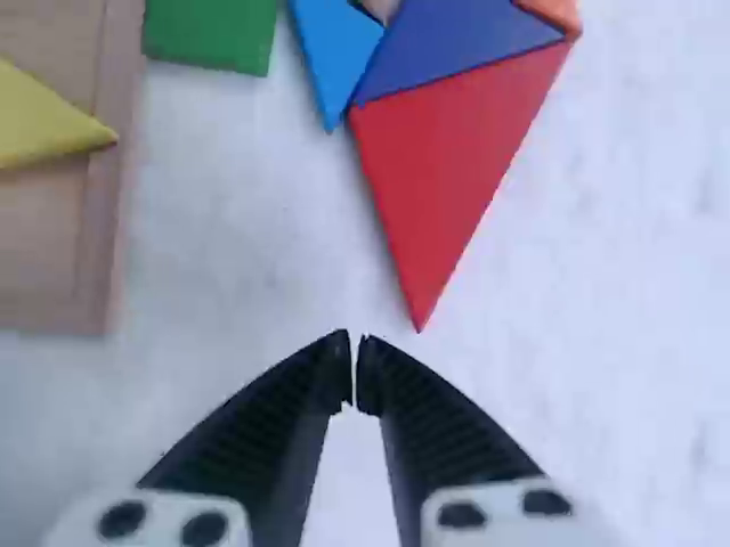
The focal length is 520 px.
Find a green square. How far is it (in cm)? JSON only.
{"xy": [226, 34], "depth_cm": 15.8}
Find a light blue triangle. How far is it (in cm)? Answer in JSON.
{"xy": [338, 34], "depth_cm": 15.6}
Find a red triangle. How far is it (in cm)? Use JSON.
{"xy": [439, 141], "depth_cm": 16.0}
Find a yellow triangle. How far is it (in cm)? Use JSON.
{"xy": [41, 128], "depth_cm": 15.2}
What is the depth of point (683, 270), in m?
0.171
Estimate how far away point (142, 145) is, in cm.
16.2
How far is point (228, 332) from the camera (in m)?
0.167
